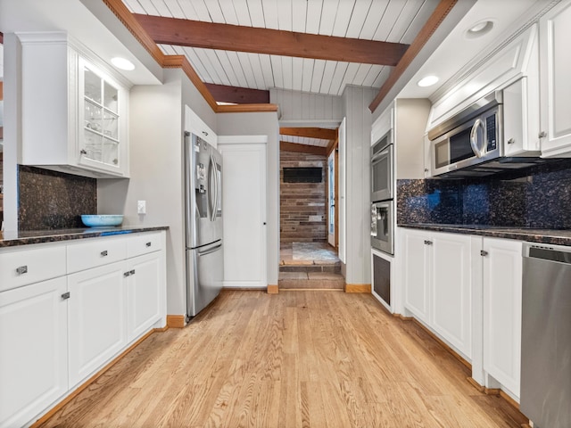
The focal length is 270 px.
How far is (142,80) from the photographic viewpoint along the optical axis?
231cm

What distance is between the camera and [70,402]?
1.43 metres

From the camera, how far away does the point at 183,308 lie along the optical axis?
94.7 inches

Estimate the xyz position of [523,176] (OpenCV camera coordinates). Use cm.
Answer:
(172, -27, 196)

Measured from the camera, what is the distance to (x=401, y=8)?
7.02 feet

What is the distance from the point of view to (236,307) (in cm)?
292

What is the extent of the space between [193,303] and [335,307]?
146 centimetres

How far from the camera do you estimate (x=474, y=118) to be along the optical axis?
193cm

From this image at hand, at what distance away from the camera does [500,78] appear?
1687mm

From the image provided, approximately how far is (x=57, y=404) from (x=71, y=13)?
82.0 inches

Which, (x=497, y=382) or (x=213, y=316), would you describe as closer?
(x=497, y=382)

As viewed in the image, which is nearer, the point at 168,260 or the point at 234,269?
the point at 168,260

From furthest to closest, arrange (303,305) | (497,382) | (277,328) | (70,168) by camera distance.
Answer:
(303,305), (277,328), (70,168), (497,382)

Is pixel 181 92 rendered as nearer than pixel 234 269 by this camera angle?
Yes

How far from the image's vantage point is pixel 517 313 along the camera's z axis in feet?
4.18

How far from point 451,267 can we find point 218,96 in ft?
12.1

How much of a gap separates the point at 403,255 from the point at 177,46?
10.8ft

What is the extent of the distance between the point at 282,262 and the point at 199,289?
5.54 feet

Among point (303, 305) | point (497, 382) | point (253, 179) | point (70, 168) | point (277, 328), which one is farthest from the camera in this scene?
point (253, 179)

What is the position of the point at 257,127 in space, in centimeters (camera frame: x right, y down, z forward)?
(-36, -111, 350)

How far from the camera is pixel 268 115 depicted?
3.49 m

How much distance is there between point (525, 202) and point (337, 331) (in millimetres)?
1701

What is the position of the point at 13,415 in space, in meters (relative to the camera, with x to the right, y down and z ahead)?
(-1.09, 0.81, 1.09)
